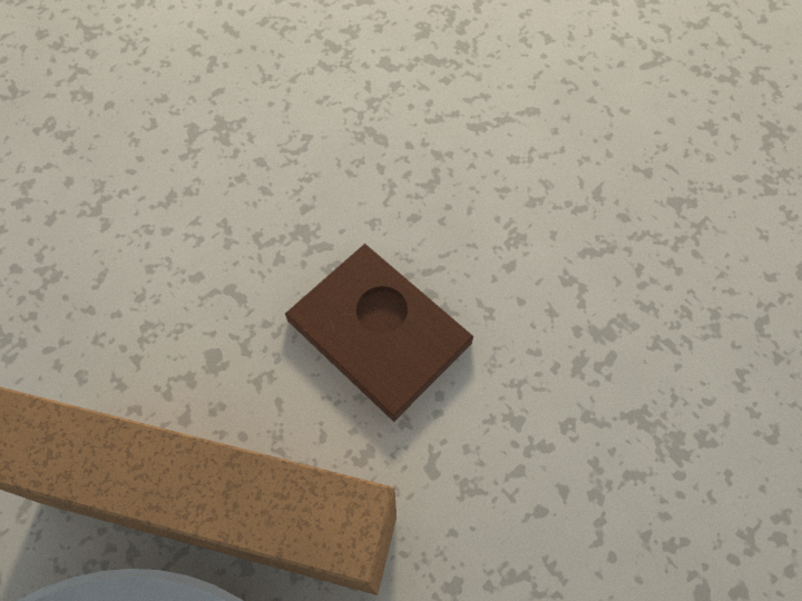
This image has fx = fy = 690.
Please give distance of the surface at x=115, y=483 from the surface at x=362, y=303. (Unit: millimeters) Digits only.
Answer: 122
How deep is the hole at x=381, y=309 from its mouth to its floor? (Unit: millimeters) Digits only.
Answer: 5
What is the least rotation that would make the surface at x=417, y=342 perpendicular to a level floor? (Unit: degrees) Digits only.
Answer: 90
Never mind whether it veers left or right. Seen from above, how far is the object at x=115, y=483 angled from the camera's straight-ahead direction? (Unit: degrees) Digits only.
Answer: 75
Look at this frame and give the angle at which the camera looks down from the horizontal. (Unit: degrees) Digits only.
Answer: 65
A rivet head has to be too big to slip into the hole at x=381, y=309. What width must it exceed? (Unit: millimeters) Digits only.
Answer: 21
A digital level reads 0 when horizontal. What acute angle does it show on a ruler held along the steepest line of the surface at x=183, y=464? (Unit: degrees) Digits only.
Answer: 0
